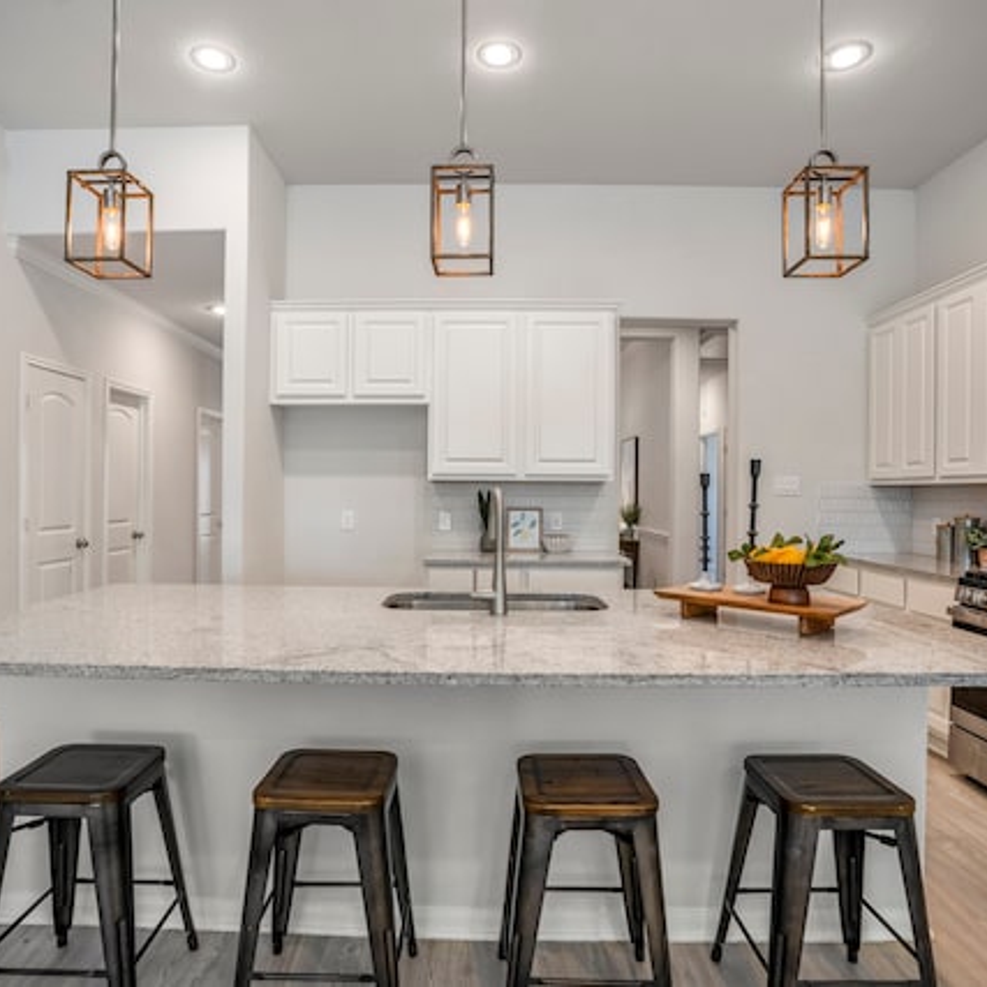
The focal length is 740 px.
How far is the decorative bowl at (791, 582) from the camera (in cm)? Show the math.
Endpoints: (745, 565), (837, 568)
Real span ≈ 24.6 cm
Span in pixels = √((837 - 745)² + (568 - 565)²) = 92 px
Depth = focal length × real span / span in pixels = 740 × 24.6 / 92 = 197.9 cm
